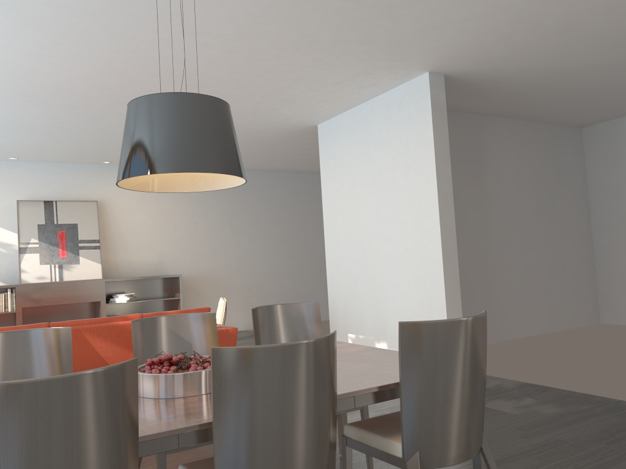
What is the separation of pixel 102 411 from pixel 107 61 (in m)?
4.21

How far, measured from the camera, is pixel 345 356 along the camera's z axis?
113 inches

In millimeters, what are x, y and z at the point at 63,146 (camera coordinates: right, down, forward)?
(-3650, -1225, 7944)

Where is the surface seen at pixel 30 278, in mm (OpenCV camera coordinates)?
(-4376, 750, 8390)

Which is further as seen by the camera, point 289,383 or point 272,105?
point 272,105

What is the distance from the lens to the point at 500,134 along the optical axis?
7.75 metres

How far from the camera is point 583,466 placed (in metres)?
3.01

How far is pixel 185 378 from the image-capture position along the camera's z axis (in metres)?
2.16

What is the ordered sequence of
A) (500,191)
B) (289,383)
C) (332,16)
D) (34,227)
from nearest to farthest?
1. (289,383)
2. (332,16)
3. (500,191)
4. (34,227)

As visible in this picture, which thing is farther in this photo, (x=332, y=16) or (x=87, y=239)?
(x=87, y=239)

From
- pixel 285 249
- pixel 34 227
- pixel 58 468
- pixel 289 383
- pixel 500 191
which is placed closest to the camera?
pixel 58 468

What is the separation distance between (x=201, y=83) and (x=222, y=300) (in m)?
2.61

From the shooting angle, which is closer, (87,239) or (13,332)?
(13,332)

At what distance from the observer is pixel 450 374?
2.09 m

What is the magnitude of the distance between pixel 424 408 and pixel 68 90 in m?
5.06

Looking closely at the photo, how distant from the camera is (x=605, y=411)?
3987 millimetres

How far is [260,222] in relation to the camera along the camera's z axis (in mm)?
10869

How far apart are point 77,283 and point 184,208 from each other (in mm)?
2429

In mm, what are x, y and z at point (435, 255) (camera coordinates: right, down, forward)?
(1275, 269, 5640)

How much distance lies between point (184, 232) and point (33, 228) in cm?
252

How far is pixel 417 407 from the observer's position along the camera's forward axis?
6.86ft

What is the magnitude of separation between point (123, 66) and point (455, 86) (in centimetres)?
360

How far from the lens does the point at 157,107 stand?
221 cm
